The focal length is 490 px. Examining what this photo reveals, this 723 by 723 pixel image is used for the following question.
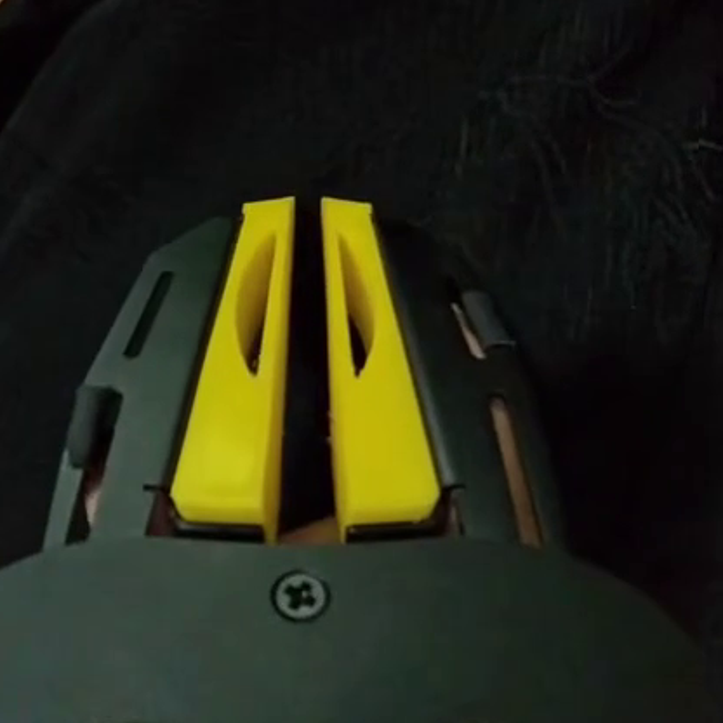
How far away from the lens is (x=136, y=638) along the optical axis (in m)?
0.05

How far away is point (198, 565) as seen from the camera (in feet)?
0.18

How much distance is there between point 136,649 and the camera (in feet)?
0.16

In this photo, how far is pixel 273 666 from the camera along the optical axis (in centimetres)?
4.9

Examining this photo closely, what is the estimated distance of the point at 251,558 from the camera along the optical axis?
0.185 feet

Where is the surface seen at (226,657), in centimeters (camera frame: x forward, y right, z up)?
(4.9, -1.3, -3.4)

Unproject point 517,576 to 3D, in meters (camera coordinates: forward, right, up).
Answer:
(0.057, 0.019, -0.026)

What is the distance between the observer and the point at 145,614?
0.05 m

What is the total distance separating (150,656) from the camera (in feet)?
0.16

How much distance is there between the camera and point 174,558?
5.5cm

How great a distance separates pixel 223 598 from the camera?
0.05 meters
